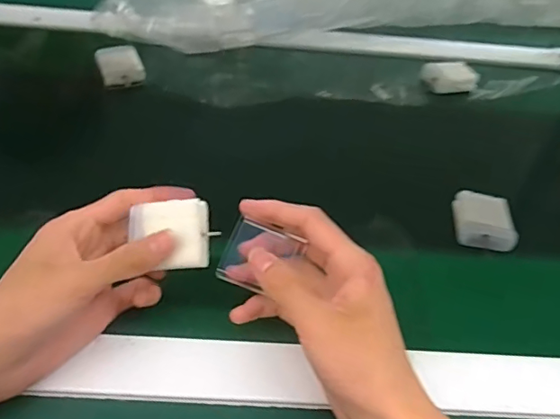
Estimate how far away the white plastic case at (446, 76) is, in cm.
58.1
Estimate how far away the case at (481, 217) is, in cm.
43.0
